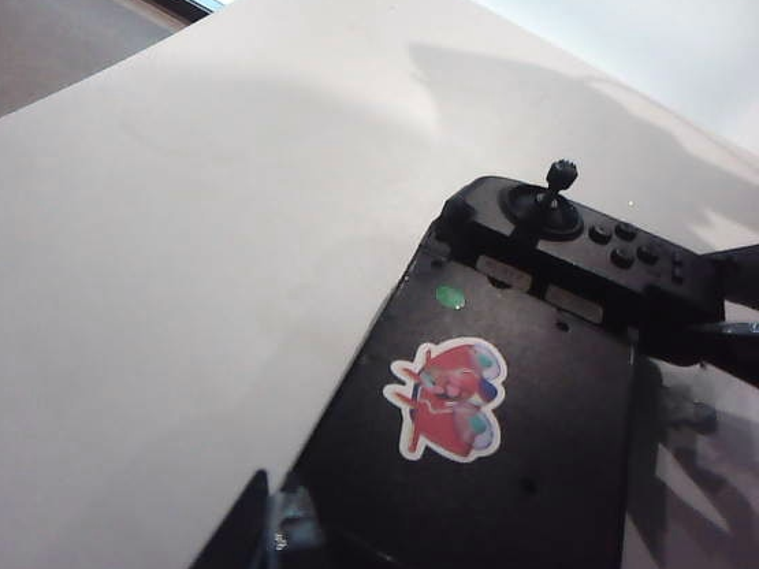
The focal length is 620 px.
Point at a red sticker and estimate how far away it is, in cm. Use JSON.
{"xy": [447, 398], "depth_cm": 17.8}
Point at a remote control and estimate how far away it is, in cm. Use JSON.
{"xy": [486, 465], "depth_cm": 16.5}
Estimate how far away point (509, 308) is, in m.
0.21
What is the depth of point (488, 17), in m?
0.50
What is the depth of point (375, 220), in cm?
27.0
